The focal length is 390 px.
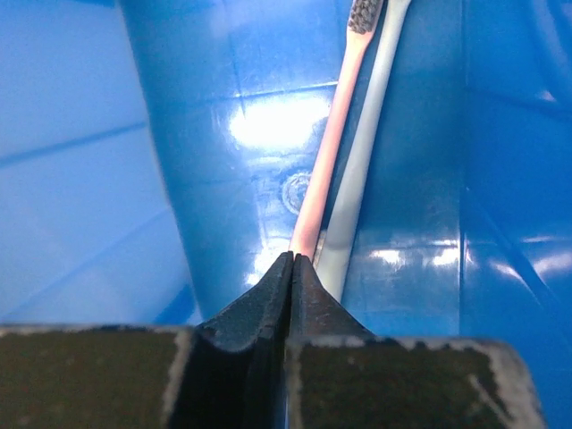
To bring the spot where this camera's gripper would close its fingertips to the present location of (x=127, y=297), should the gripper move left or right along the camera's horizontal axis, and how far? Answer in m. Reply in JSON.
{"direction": "left", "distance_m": 0.064}

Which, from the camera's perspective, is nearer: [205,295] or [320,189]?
[320,189]

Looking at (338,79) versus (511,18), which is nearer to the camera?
(511,18)

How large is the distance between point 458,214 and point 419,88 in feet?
0.168

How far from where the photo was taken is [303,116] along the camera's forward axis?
0.495 ft

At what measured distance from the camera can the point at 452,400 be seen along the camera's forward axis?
1.16 inches

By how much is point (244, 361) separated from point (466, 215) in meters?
0.126

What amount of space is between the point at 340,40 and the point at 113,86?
85 millimetres

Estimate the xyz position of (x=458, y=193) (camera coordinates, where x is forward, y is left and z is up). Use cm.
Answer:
(14.7, -6.7, 0.8)

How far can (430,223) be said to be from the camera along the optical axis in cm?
15.4

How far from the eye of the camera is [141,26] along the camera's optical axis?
0.153m

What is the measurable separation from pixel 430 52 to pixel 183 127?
0.330ft

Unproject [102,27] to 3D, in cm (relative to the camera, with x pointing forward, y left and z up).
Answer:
(14.4, 6.7, 6.8)

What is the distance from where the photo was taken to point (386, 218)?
0.157m

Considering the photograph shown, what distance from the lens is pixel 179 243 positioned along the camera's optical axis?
0.600 feet

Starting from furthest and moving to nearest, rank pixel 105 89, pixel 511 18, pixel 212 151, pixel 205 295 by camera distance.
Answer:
pixel 205 295 → pixel 212 151 → pixel 105 89 → pixel 511 18

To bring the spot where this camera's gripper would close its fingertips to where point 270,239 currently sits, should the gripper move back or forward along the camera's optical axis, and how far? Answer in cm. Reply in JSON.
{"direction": "forward", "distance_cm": 2.4}

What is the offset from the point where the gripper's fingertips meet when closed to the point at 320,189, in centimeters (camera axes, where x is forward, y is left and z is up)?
(0.6, -1.0, 2.9)

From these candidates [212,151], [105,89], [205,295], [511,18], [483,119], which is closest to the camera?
[511,18]

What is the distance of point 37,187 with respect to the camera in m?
0.117

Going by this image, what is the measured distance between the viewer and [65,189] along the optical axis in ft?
0.414

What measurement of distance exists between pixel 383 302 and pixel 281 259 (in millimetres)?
64

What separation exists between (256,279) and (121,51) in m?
0.109

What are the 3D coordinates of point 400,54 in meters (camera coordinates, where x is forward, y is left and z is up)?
(0.135, -0.041, 0.057)

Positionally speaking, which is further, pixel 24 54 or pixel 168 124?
pixel 168 124

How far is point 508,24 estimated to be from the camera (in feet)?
0.328

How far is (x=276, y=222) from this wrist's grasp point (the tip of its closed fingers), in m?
0.026
